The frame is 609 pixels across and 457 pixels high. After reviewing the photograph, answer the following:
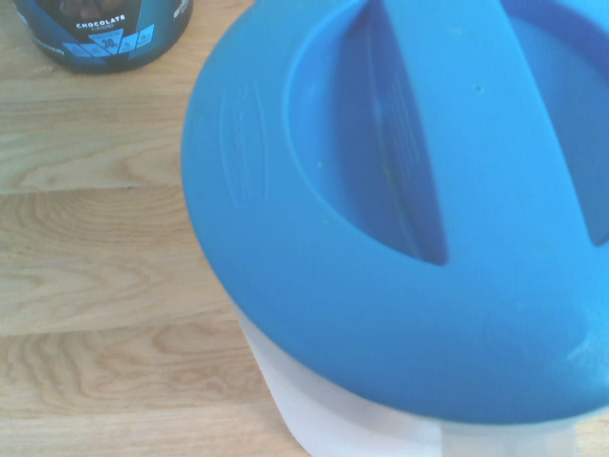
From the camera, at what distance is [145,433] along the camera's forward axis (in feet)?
1.012

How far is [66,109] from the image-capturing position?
40.5cm

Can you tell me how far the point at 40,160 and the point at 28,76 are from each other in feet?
0.244

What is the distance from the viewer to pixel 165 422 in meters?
0.311

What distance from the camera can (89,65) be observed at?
404 millimetres

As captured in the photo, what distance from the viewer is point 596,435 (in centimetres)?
31.6

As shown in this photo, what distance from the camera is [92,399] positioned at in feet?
1.038

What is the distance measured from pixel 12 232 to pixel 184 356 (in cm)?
13.8

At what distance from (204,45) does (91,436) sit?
27.9 centimetres

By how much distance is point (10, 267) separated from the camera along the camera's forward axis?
352mm

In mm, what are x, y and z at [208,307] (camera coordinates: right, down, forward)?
(-57, 50, 340)

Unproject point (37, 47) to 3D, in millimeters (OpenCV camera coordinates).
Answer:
(-188, -124, 409)

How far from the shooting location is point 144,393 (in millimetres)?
318

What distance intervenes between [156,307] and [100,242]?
0.191 feet

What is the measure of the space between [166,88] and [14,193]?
0.406 feet

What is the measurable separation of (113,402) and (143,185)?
0.137 m

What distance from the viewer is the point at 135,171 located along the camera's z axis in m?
0.382

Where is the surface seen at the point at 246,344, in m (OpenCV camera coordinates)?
(-0.034, 0.069, 0.331)
